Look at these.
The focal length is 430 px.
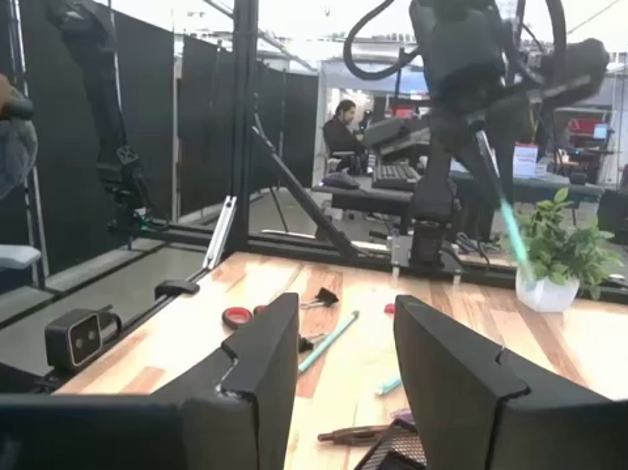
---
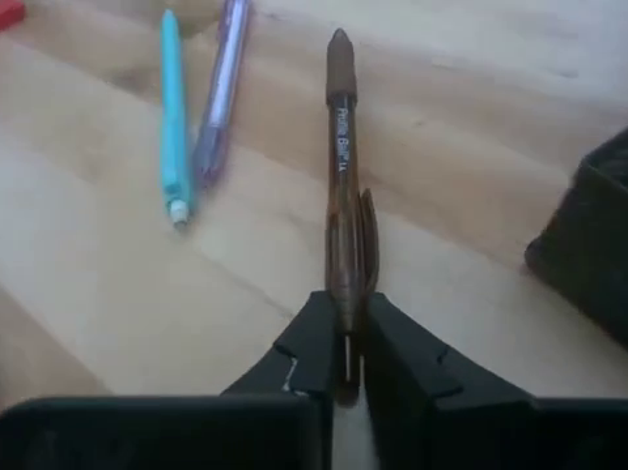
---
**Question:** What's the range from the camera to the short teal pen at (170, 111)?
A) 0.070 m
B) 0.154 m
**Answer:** B)

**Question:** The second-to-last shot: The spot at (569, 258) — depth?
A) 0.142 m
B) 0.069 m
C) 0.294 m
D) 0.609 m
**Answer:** D)

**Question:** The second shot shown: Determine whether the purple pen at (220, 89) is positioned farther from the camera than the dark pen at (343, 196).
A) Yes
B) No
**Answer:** A)

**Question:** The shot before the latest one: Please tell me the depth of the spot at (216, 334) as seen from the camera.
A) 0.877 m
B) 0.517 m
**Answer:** B)

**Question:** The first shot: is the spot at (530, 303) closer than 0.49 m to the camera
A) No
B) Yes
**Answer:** A)

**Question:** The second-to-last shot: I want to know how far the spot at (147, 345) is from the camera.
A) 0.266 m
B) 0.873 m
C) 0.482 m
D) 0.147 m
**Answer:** C)

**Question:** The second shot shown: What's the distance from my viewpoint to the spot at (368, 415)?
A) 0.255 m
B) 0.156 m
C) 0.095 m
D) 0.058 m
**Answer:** C)

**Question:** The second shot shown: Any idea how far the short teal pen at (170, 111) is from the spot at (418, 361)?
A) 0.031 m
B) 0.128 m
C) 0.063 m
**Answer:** B)

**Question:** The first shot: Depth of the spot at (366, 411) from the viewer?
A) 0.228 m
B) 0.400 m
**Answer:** B)

